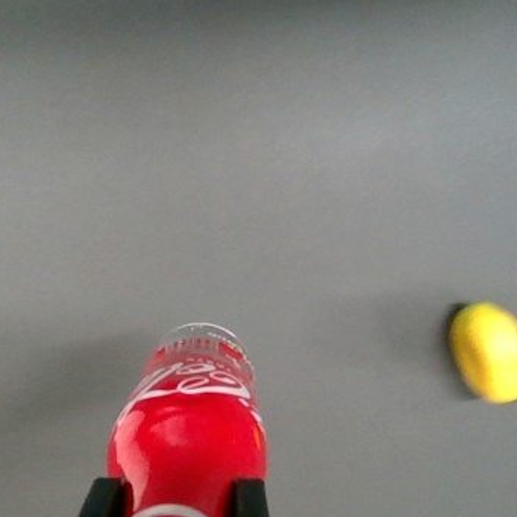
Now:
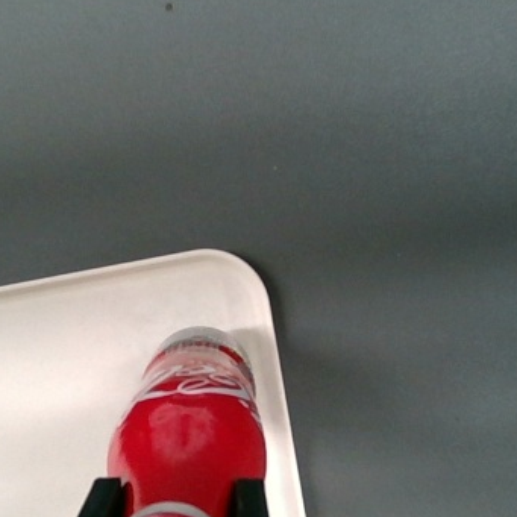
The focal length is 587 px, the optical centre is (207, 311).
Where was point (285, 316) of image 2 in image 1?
out of view
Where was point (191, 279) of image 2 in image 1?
out of view
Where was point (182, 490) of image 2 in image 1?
moved
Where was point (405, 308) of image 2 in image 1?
out of view
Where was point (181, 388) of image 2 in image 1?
moved
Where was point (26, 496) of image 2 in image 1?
out of view
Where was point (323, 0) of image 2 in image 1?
out of view
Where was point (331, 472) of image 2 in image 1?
out of view
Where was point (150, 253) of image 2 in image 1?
out of view
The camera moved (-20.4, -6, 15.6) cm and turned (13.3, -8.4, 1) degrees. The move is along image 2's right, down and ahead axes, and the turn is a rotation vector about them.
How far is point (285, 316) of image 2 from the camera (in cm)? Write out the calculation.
Match in image 1: out of view, so can't triangulate
Depth ≈ 32.3 cm
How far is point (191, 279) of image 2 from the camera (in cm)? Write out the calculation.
Match in image 1: out of view, so can't triangulate
Depth ≈ 32.6 cm
